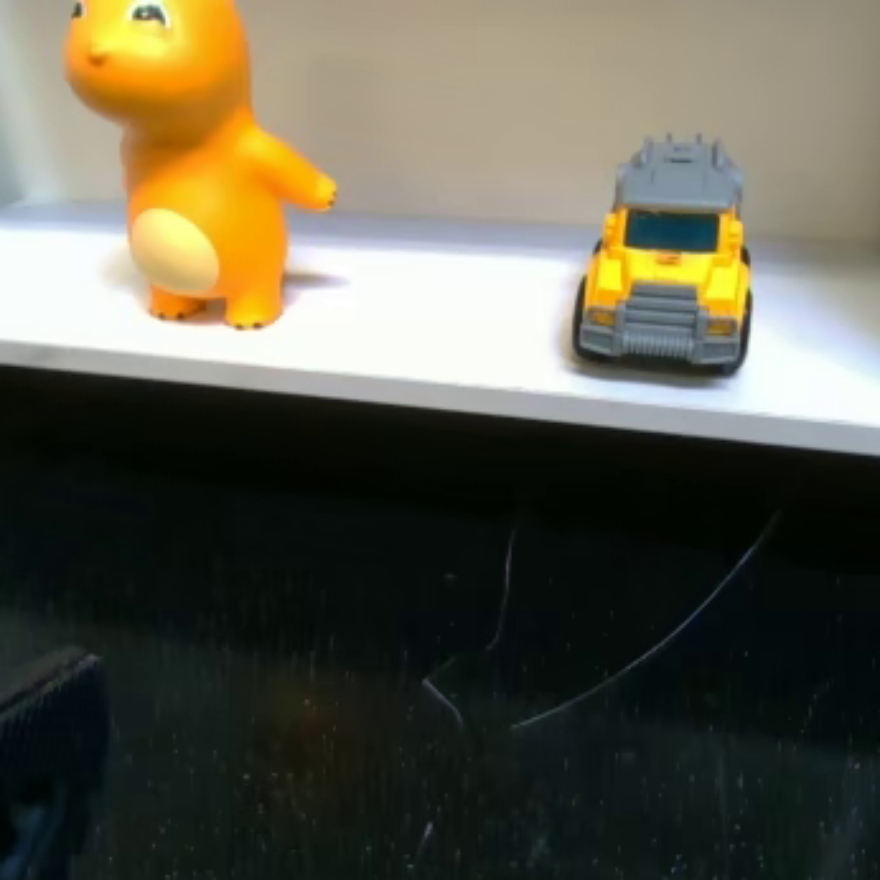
**Question:** For a 73 millimeters opening, is the truck at pixel [675, 255] narrow enough?
**Answer:** Yes

